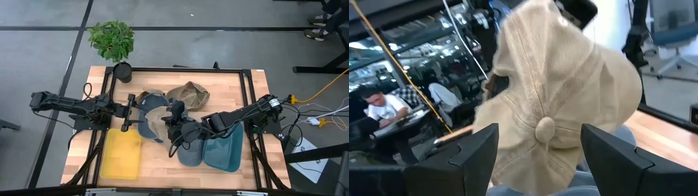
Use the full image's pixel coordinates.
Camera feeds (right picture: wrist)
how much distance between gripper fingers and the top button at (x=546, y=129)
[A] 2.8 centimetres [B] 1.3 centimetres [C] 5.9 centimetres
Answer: [B] 1.3 centimetres
